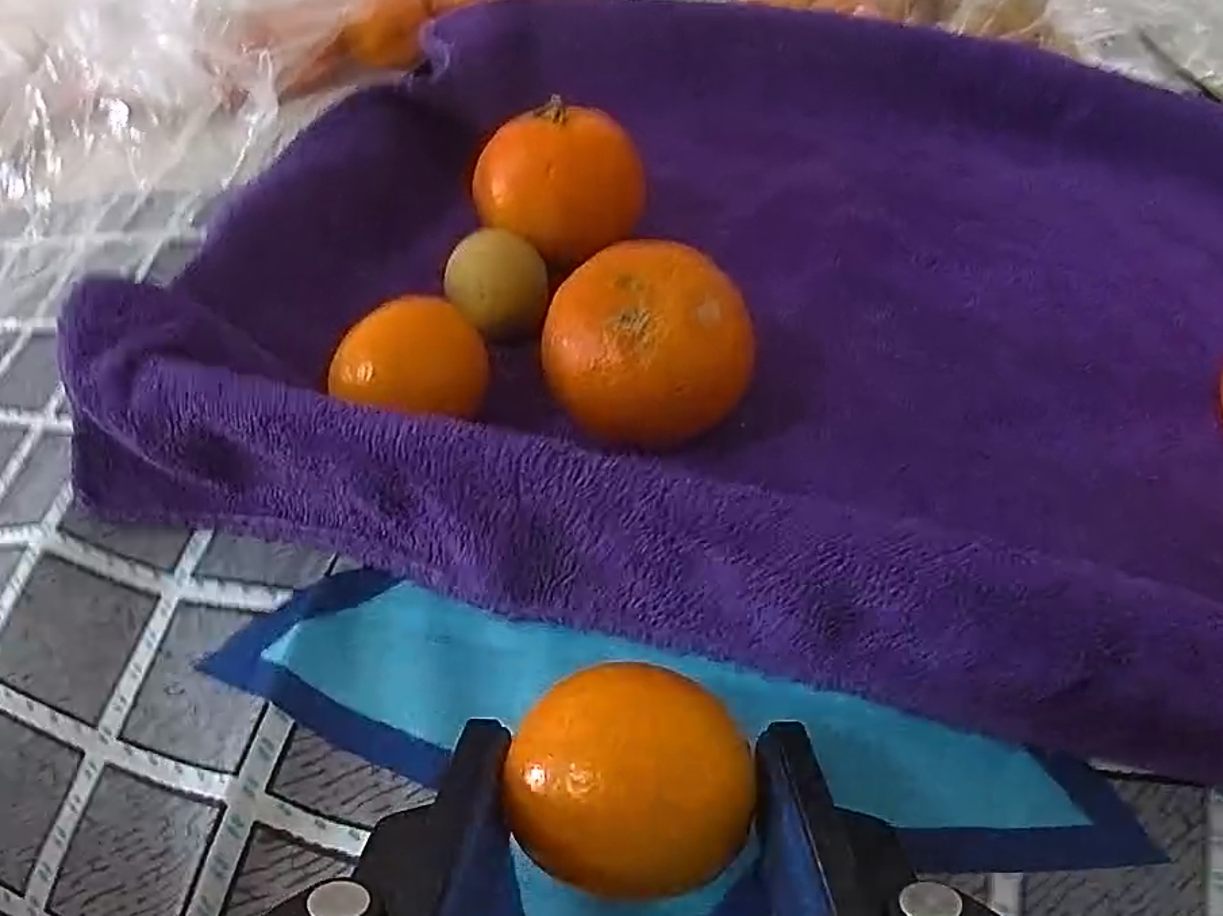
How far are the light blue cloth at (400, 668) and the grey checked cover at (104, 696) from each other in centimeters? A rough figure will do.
7
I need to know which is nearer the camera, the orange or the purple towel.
orange
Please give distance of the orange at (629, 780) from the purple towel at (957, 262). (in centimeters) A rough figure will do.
16
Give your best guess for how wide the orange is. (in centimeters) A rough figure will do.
3
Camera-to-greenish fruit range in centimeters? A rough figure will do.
17
